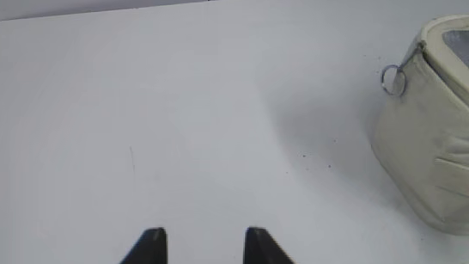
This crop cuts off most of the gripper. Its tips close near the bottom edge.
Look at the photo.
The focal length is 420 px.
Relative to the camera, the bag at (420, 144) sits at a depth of 38.6 centimeters.
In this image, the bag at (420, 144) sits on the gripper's right.
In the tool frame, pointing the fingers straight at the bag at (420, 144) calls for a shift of 20.1 centimeters right and 6.6 centimeters down.
